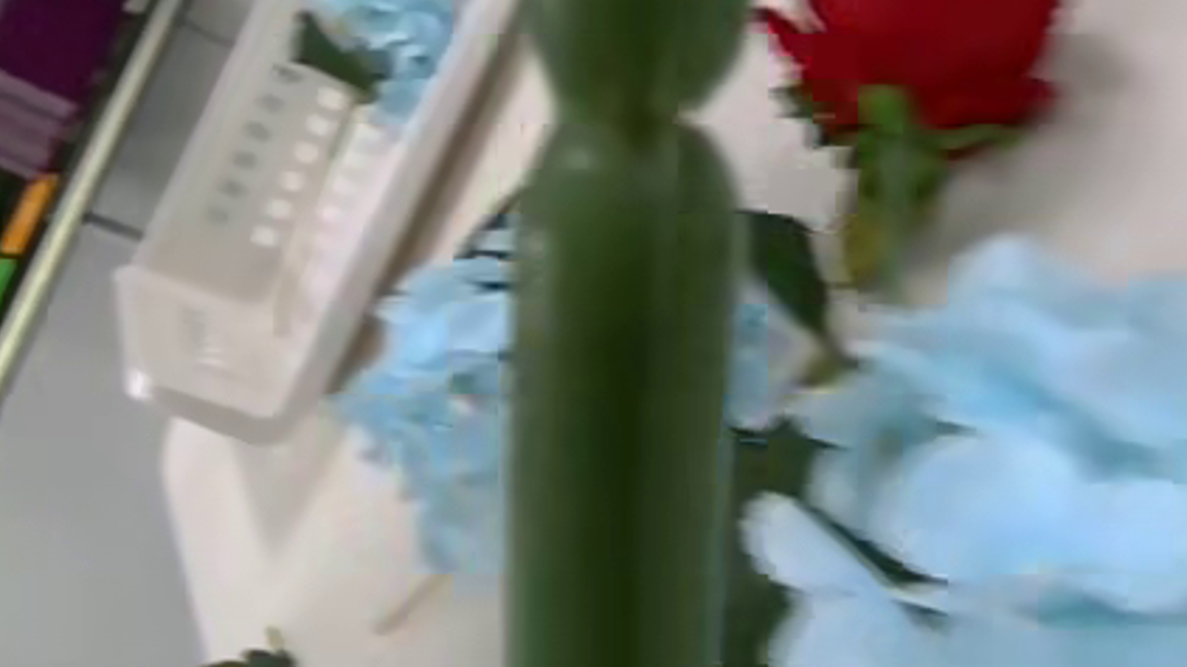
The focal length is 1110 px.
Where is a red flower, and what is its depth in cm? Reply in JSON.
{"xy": [949, 18], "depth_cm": 30.4}
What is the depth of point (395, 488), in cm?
59.6
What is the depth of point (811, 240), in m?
0.33
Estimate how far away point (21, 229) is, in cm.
190.8
